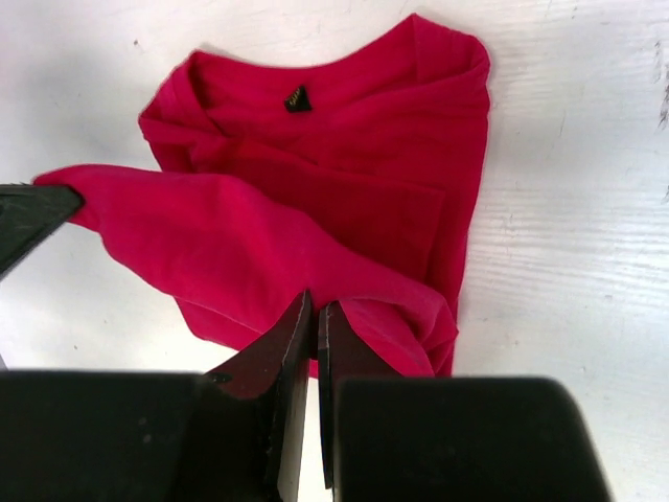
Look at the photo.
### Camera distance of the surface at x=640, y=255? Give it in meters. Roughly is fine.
In this image, the depth of the surface at x=640, y=255 is roughly 0.20 m.

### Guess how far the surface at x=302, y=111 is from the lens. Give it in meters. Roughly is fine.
The estimated depth of the surface at x=302, y=111 from the camera is 0.24 m.

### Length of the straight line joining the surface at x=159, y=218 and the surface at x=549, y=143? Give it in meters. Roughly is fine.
The real-world distance between the surface at x=159, y=218 and the surface at x=549, y=143 is approximately 0.20 m.

